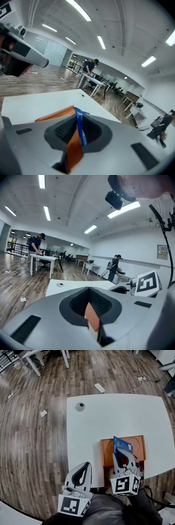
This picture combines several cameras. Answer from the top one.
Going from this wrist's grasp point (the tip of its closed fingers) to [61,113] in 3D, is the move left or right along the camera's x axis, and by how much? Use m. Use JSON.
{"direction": "left", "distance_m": 0.054}

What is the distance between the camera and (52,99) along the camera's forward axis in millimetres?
241

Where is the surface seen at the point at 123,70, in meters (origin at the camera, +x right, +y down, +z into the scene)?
(2.683, -1.272, 3.464)

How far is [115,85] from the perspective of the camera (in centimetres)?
548.4

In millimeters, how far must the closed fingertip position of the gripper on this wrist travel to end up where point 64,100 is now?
223

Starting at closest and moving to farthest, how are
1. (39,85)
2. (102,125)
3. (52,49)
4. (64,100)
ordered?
1. (102,125)
2. (64,100)
3. (39,85)
4. (52,49)

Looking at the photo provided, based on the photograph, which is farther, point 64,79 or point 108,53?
point 108,53

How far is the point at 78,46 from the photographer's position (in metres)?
4.885

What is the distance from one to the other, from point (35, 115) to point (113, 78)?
627.0cm

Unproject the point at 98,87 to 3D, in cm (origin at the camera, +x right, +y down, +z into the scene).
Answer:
(52.3, 2.4, 243.4)

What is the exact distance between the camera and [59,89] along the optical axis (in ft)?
5.279

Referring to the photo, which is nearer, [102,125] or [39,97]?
[102,125]

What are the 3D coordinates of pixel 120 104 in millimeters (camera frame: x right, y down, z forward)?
(2509, 1252, 3584)

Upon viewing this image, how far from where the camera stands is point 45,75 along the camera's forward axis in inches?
74.77

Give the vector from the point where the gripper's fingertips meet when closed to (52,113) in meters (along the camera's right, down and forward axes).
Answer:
(-0.069, 0.015, 0.007)

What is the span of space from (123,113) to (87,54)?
5.409 meters

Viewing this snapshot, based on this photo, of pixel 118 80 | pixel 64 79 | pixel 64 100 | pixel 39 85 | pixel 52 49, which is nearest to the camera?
pixel 64 100

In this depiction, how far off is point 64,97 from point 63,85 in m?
1.904

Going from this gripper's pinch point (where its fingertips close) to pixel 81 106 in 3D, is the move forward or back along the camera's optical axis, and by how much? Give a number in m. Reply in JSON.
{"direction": "forward", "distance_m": 0.226}

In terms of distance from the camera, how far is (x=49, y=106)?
197 mm

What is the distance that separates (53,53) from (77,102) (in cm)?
574.1

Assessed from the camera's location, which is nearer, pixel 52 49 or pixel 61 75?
pixel 61 75

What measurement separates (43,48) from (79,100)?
18.627ft

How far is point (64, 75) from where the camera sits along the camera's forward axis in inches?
127.76

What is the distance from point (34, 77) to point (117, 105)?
15.289 ft

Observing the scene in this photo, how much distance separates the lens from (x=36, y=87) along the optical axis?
105.1cm

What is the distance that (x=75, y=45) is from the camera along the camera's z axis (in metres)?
5.044
